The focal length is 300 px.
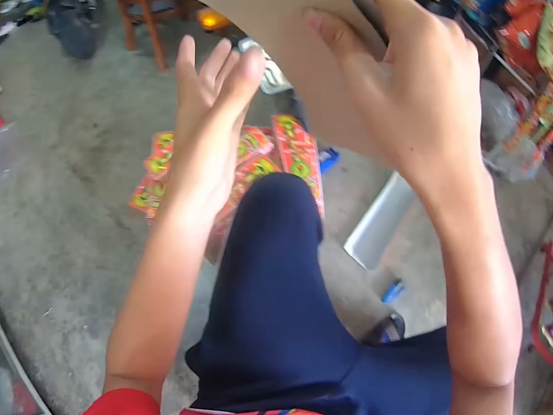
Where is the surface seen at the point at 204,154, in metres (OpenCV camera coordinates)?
(-0.048, -0.036, 0.199)

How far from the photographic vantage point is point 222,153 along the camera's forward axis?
205mm

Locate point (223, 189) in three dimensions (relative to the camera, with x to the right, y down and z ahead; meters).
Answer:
(-0.044, -0.015, 0.244)

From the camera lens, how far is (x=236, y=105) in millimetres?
179

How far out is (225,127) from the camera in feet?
0.630

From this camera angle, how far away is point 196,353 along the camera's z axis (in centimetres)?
42.1

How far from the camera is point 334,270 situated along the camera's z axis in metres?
0.864

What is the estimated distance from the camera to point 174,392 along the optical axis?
0.687m

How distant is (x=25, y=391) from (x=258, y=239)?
832mm

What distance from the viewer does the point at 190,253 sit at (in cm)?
25.1

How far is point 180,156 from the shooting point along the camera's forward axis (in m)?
0.206

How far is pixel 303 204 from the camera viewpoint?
1.421ft

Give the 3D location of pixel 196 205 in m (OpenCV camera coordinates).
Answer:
(-0.060, -0.002, 0.221)
